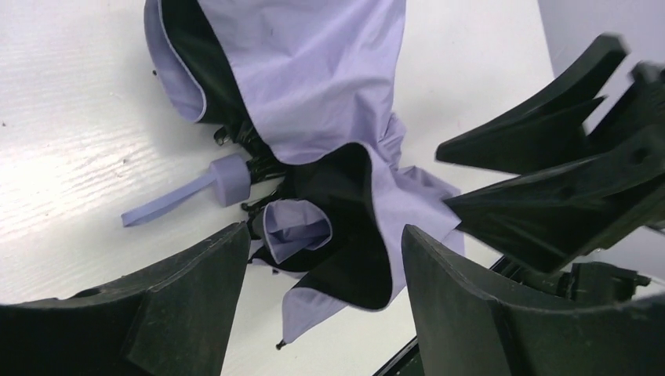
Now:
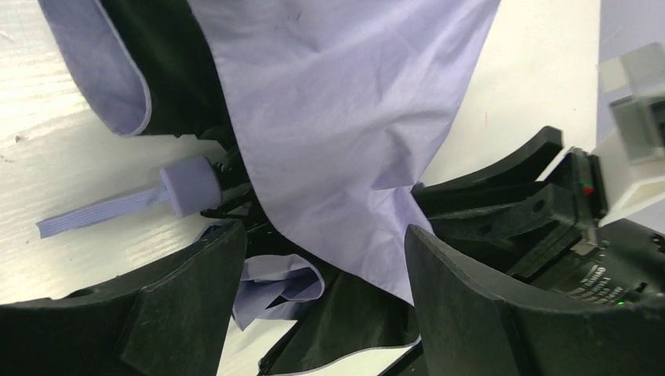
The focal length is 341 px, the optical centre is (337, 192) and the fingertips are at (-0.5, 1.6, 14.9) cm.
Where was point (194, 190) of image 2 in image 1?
[234, 182]
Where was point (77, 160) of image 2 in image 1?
[159, 174]
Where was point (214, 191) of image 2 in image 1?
[247, 183]
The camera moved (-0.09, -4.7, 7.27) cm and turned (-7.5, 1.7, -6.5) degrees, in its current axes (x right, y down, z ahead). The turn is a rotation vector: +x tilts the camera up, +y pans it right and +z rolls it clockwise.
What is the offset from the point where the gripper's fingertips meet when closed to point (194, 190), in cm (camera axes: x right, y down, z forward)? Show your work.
Same point in image 1: (234, 182)
Lens distortion: small
With the camera's turn undone = (234, 182) rotated by (7.5, -1.7, 6.5) degrees = (226, 124)
Shift in y = 124 - 190 = -66 px
Pixels from centre = 124 - 192 = -68 px
Depth = (focal length * move down - pixels from centre * move ahead) / shift = (341 * (-4.7) - (-68) * 7.27) / (-66) = (-1602.7 - (-494.36)) / (-66) = -1108.34 / (-66) = 16.8 cm
Right of the camera = (x - centre x) * depth / focal length = (194 - 337) * 16.8 / 341 = -7.0 cm
Down from the camera = (y - centre y) * depth / focal length = (190 - 192) * 16.8 / 341 = -0.1 cm
Offset = (right, down, depth) - fingertips = (-7.0, -0.1, 16.8) - (-0.5, 1.6, 14.9) = (-6.5, -1.7, 1.9) cm
Would the fingertips close on that exact spot? no
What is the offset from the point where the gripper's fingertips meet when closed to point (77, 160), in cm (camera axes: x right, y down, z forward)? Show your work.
Same point in image 1: (159, 174)
Lens distortion: small
With the camera's turn undone = (159, 174) rotated by (7.5, -1.7, 6.5) degrees = (148, 107)
Shift in x = 148 - 77 = 71 px
Pixels from centre = 148 - 337 = -189 px
Depth = (focal length * move right - pixels from centre * move ahead) / shift = (341 * (-0.09) - (-189) * 7.27) / 71 = (-30.69 - (-1374.03)) / 71 = 1343.34 / 71 = 18.9 cm
Right of the camera: about -14.6 cm
Down from the camera: about -1.7 cm
Offset = (right, down, depth) - fingertips = (-14.6, -1.7, 18.9) - (-0.5, 1.6, 14.9) = (-14.1, -3.3, 4.0) cm
Would the fingertips close on that exact spot? no
